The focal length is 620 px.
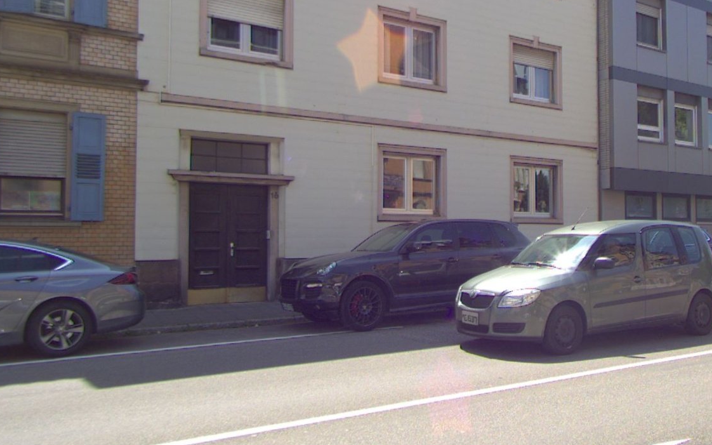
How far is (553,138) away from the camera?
16.5m

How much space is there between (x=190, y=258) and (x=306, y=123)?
11.6ft

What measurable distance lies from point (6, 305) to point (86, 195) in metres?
4.05

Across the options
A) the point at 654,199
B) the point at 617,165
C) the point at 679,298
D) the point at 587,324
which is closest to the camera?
the point at 587,324

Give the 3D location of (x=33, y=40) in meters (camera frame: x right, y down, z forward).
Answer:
(-5.43, -2.99, 11.37)

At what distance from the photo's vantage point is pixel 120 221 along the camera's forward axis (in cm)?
1196

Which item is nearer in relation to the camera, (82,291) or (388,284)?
(82,291)

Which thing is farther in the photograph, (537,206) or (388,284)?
(537,206)

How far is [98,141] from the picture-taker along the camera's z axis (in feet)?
38.5

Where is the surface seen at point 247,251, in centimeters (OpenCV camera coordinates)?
(-219, 57, 1327)

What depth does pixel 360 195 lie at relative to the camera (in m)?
14.1

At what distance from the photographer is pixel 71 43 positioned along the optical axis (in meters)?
11.6

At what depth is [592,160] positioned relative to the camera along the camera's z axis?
17.3 m

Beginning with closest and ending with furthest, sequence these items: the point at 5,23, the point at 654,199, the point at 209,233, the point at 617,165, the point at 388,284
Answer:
the point at 388,284 → the point at 5,23 → the point at 209,233 → the point at 617,165 → the point at 654,199

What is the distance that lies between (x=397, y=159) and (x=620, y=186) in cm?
677

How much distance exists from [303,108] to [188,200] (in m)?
2.94

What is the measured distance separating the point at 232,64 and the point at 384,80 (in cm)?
346

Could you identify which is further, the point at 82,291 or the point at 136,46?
the point at 136,46

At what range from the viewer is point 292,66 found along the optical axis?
13350 millimetres

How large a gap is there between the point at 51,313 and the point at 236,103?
5823 millimetres

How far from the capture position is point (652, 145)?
701 inches

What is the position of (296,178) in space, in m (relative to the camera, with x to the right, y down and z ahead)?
(-1.21, -0.90, 13.36)

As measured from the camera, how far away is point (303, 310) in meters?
10.8
